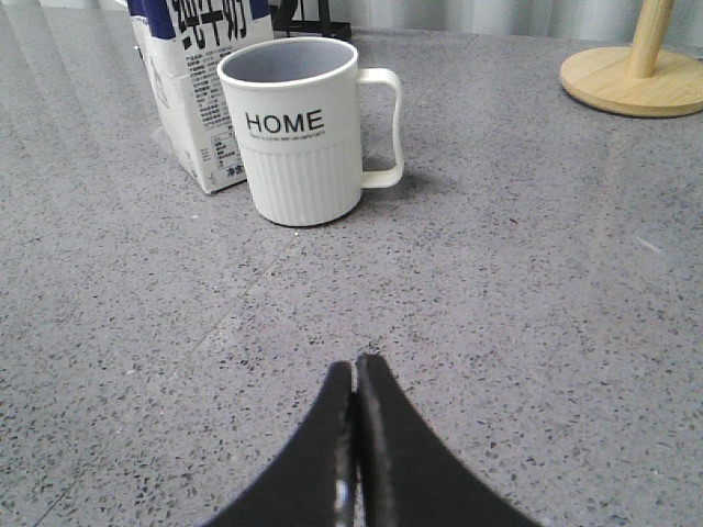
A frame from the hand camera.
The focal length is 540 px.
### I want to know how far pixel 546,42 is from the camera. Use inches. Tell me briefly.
Pixel 546,42 has a depth from the camera of 22.8in.

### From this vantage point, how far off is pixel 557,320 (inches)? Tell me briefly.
Pixel 557,320 sits 10.4in from the camera.

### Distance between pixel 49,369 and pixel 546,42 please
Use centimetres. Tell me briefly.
The estimated distance from pixel 546,42 to pixel 49,369 is 55.0cm.

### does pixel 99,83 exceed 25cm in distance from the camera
Yes

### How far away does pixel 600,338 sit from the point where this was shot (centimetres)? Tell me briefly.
The depth of pixel 600,338 is 25.2cm.

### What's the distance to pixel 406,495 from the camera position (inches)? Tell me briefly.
From the viewpoint of this photo, pixel 406,495 is 2.6in away.

